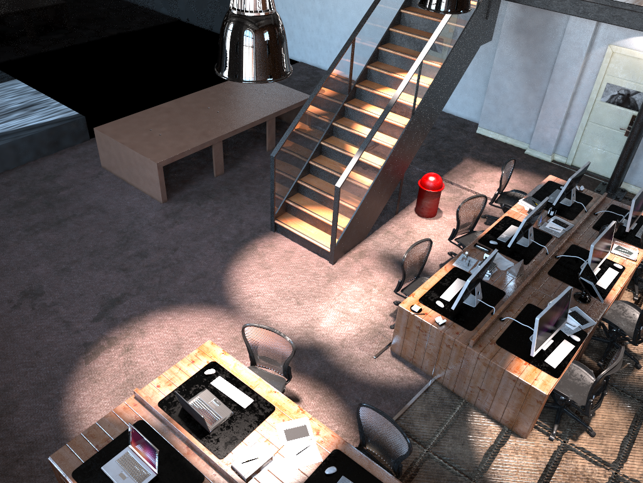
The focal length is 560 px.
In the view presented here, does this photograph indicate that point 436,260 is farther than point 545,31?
No

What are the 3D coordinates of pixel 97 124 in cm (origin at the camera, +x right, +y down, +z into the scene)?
(-437, -228, 1088)

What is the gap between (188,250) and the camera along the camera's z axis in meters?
7.91

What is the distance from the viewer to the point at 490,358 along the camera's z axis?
5.64m

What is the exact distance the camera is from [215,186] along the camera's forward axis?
929cm

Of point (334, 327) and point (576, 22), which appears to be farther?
point (576, 22)

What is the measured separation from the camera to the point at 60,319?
6.74 m

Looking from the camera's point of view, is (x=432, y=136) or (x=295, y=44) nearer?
(x=432, y=136)

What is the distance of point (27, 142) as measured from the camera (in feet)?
30.9

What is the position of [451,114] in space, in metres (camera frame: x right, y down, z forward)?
(2.81, -2.75, 12.09)

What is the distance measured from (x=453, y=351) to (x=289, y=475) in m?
2.29

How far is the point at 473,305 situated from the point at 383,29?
15.0 feet

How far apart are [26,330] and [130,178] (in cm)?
329

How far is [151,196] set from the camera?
893 centimetres

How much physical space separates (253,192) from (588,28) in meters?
6.15

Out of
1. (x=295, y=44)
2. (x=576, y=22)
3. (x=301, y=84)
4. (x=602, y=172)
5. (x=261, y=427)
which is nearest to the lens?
(x=261, y=427)

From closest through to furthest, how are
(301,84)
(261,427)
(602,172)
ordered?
(261,427), (602,172), (301,84)

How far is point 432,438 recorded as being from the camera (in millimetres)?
5729

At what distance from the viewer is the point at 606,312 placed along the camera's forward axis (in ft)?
22.0

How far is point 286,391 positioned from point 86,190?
5.13 metres

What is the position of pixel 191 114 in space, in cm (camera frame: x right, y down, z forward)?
(-227, -223, 976)

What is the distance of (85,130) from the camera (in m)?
10.2

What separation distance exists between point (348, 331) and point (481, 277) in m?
1.76
